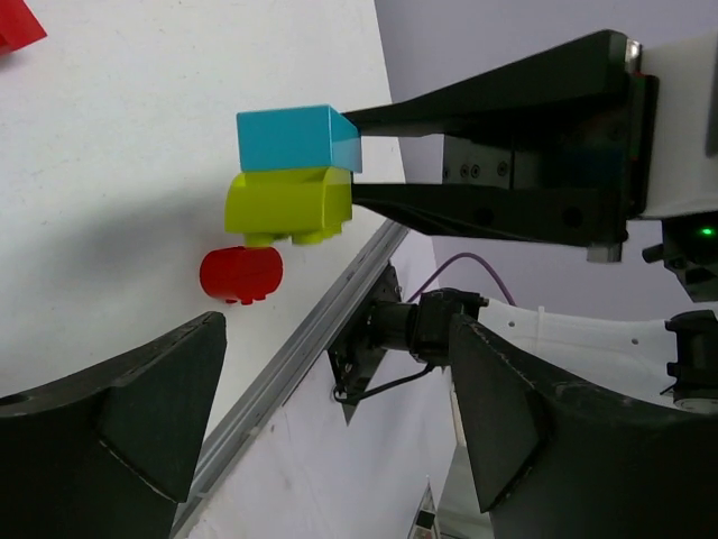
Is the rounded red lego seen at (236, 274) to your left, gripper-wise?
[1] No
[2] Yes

[2]

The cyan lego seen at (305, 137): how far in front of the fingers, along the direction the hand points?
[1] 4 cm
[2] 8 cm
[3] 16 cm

[1]

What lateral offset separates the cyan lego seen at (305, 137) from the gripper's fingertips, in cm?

left 1 cm

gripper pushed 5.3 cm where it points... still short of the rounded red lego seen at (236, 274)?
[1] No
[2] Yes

[2]

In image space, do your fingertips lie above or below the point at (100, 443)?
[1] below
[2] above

[2]

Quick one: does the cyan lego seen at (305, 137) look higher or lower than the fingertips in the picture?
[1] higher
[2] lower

[1]

